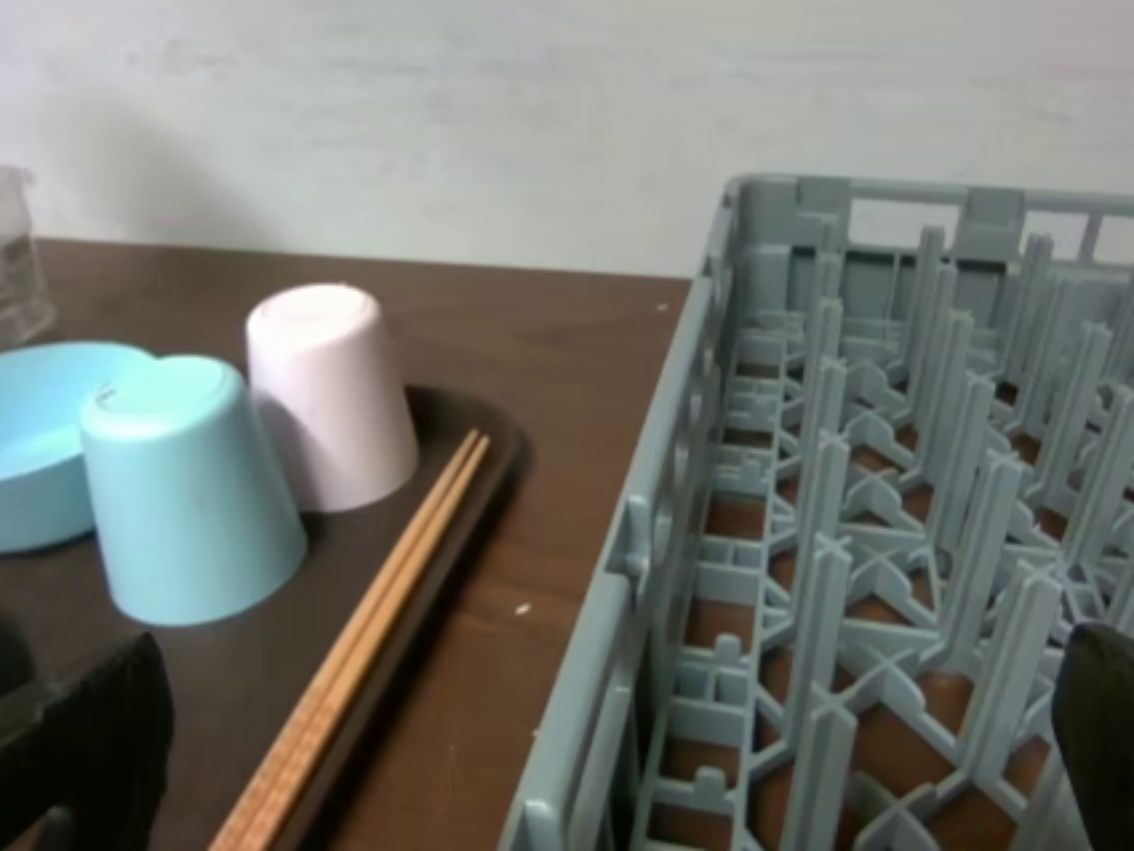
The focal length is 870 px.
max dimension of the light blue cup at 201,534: 98 mm
